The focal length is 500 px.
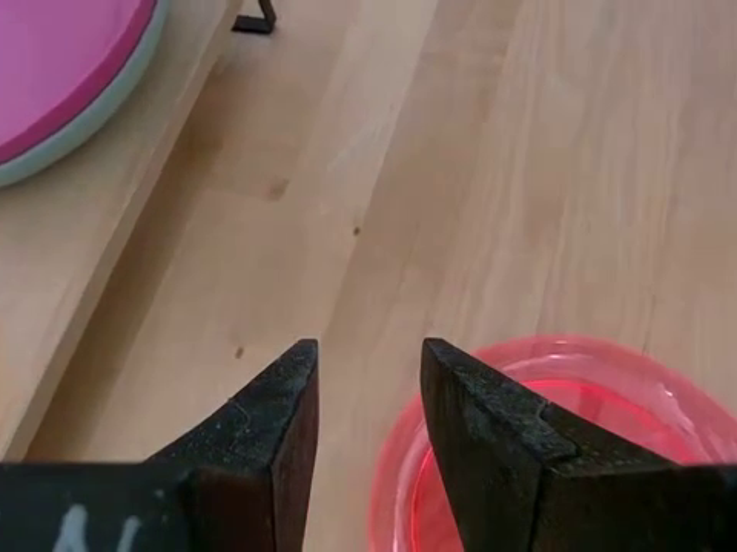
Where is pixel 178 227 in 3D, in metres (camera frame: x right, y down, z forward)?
(-0.103, -0.026, 0.261)

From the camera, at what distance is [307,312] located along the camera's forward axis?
0.240 meters

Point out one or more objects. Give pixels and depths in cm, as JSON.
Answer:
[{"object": "pale teal plate", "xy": [51, 149], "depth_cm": 19.8}]

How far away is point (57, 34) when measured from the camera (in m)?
0.233

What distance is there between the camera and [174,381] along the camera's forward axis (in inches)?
9.11

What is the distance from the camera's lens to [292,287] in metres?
0.245

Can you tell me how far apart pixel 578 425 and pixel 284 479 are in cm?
4.0

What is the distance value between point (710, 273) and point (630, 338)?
4.9 centimetres

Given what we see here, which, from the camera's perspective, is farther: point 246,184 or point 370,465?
point 246,184

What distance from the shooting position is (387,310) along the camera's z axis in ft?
0.782

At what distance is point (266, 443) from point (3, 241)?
0.221m

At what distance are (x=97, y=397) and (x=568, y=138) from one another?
0.271 meters

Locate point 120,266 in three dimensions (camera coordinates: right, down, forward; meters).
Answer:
(-0.133, -0.005, 0.255)

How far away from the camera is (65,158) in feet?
0.745

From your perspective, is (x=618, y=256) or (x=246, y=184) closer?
(x=618, y=256)

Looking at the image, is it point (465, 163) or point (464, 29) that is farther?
point (464, 29)

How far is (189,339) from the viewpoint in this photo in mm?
239

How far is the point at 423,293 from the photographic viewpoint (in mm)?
240
